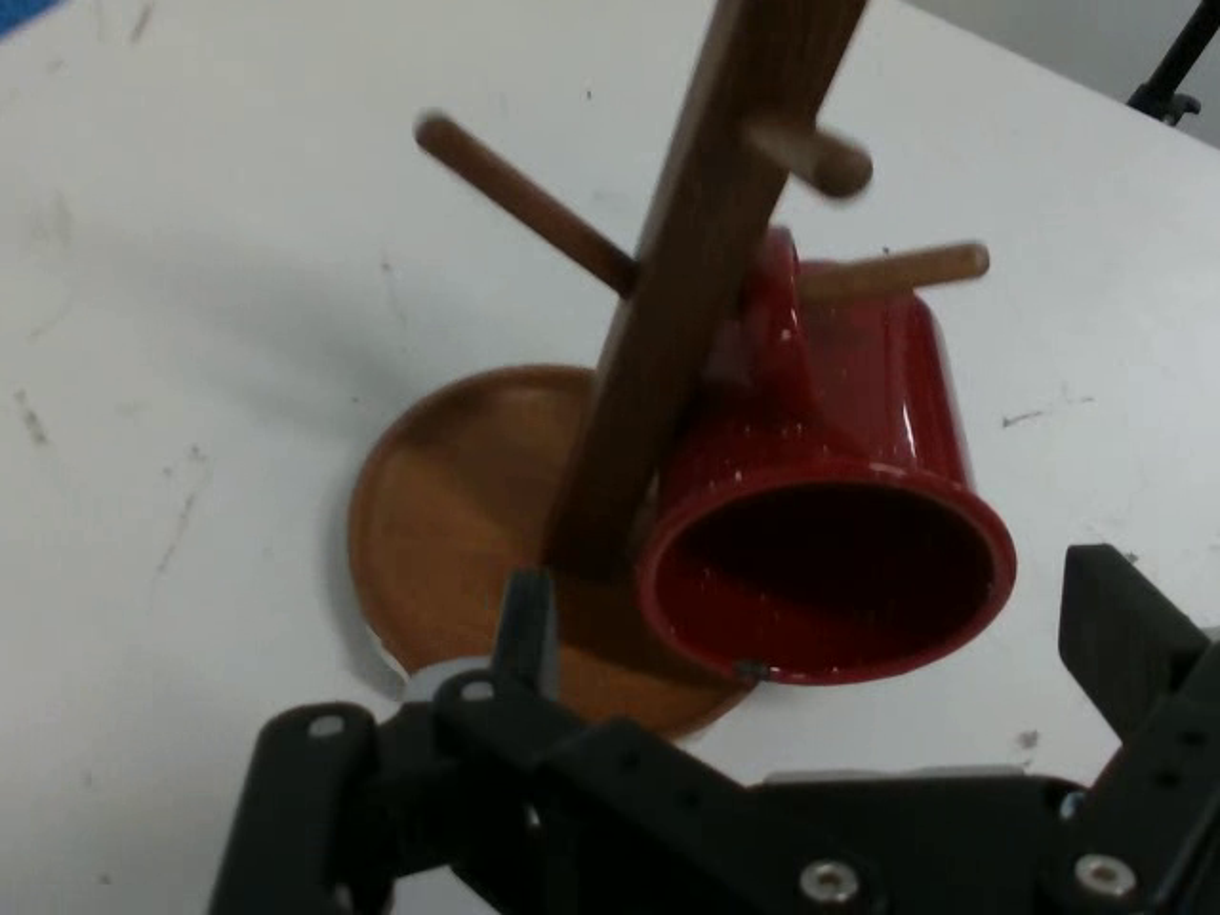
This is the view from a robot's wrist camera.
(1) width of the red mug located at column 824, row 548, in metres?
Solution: Approximately 0.092 metres
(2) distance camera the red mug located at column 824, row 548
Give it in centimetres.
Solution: Approximately 36.8 centimetres
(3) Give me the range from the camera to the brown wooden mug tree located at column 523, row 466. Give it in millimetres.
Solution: Approximately 395 millimetres
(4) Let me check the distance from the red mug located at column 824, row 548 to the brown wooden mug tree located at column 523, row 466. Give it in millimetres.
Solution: Approximately 105 millimetres
